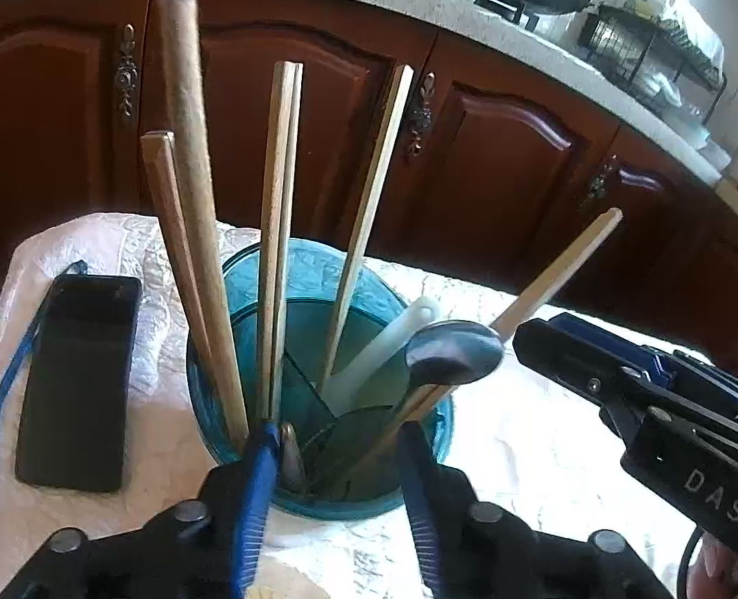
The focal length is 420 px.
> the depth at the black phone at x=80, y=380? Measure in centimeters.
22.5 centimeters
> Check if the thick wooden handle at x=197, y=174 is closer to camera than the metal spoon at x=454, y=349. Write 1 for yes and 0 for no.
1
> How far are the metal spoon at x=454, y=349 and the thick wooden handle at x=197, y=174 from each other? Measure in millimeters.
120 millimeters
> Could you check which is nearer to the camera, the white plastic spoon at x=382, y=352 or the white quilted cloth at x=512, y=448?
the white plastic spoon
